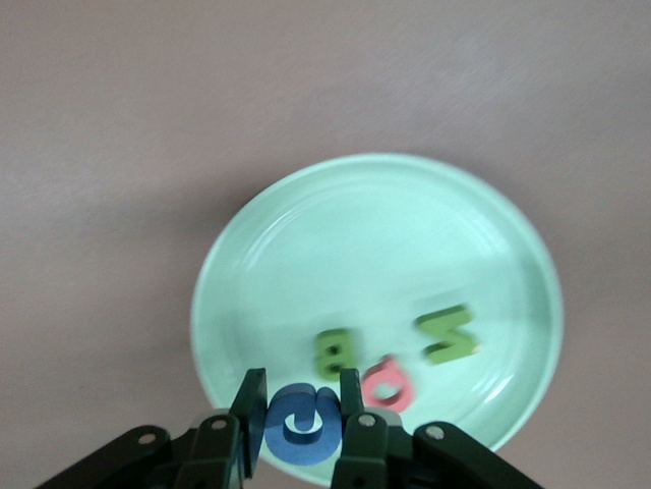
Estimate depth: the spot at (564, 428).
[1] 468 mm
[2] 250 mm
2
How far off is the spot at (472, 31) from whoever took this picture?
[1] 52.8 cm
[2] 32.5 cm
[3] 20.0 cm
3
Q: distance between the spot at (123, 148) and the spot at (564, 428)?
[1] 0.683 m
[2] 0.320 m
2
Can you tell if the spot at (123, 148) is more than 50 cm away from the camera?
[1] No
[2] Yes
1
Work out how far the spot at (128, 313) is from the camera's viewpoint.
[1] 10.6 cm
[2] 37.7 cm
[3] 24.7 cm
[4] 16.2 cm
3
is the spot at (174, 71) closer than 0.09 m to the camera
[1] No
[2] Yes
1
